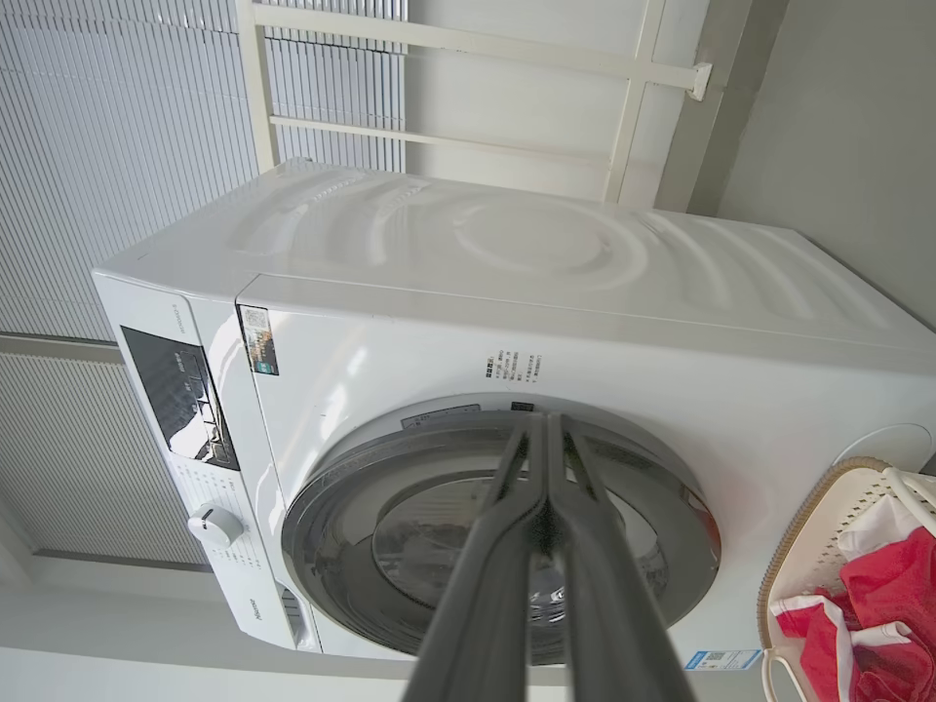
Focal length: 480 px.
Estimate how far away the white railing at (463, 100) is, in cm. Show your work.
Actual span ≈ 90.4 cm
Edges: (248, 100), (642, 100)
Span in pixels = 642 − 248 = 394 px
Depth = focal length × actual span ÷ span in pixels = 480 × 90.4 ÷ 394 = 110.1 cm
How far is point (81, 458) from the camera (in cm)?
186.2
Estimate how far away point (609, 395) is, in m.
0.46
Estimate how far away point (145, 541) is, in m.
2.12
